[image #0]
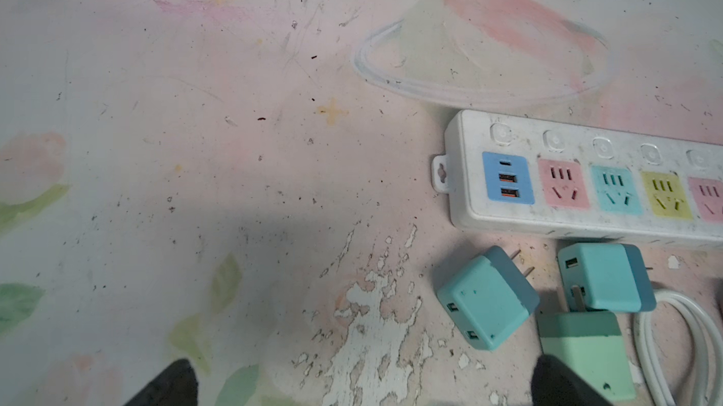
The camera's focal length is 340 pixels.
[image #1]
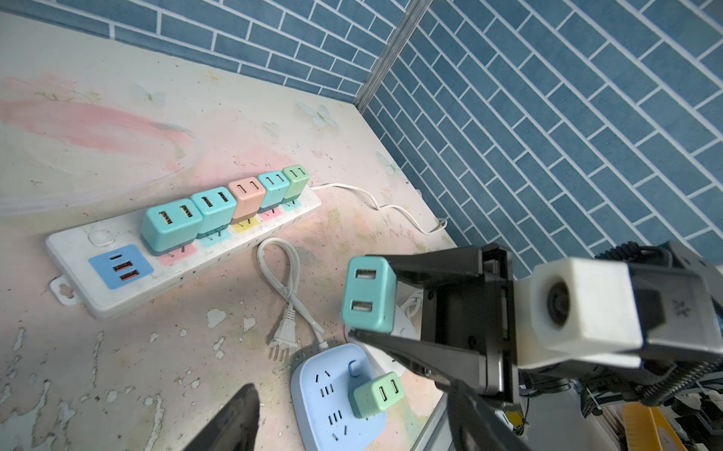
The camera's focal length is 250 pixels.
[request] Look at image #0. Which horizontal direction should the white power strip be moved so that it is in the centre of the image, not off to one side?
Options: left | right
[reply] left
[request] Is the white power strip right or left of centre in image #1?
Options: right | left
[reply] left
